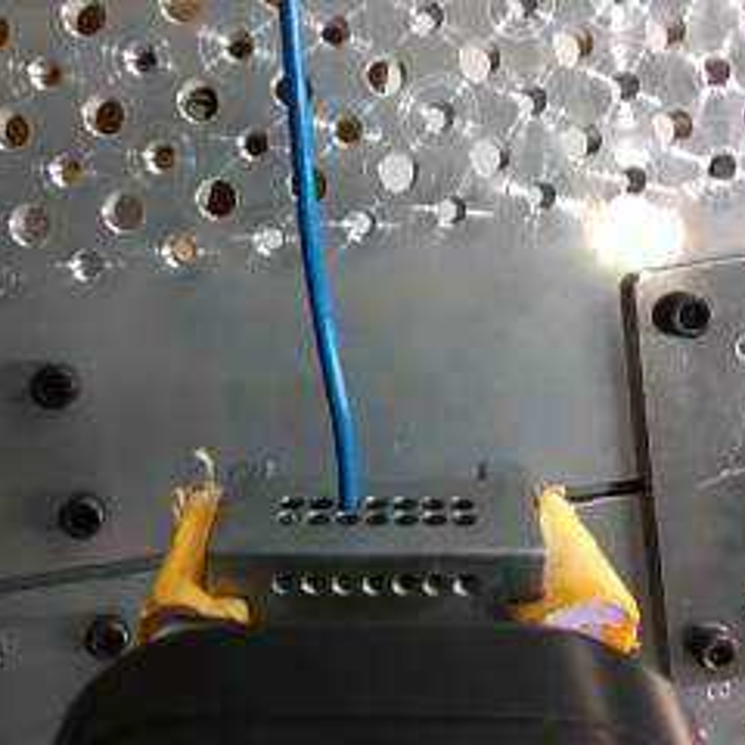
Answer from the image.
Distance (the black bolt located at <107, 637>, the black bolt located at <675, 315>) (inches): 5.9
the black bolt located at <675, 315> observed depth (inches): 8.0
